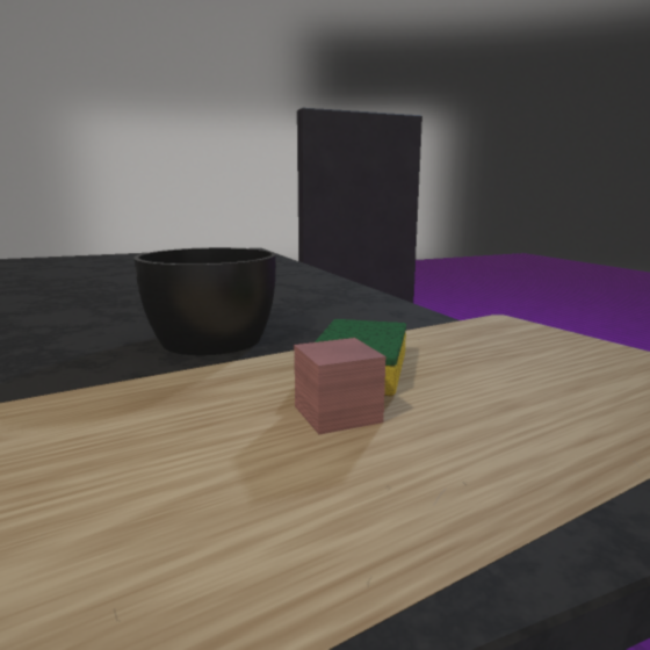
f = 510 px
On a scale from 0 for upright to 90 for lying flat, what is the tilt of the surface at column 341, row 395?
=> 0°
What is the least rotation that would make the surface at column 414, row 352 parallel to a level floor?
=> 0°
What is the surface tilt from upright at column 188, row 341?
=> 22°
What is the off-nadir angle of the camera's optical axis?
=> 75°
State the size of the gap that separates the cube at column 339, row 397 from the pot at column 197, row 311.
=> 0.114 m
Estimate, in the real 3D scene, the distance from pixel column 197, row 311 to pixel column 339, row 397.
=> 0.168 m
